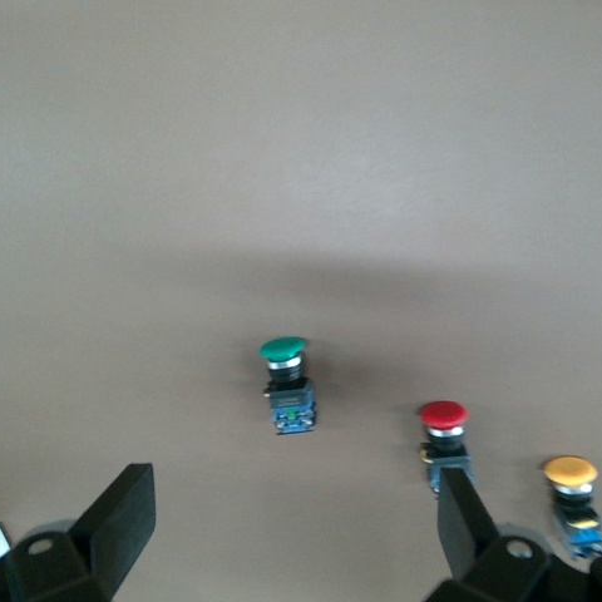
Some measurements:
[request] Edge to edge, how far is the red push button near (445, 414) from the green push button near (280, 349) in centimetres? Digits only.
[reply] 11.6
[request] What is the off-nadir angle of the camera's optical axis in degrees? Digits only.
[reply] 12
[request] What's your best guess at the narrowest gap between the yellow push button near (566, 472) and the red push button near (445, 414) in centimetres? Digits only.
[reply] 8.7
